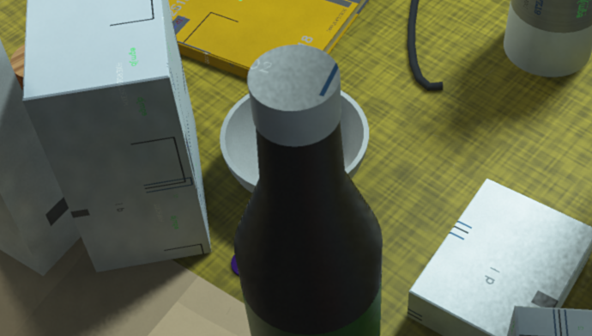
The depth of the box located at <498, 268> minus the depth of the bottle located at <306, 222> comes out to 15.4 cm.
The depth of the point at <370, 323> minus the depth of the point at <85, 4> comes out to -7.1 cm.
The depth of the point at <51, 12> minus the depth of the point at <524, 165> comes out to -10.8 cm.
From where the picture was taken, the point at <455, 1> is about 65.0 cm away.
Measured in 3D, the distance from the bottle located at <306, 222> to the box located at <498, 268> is 18.9 cm.
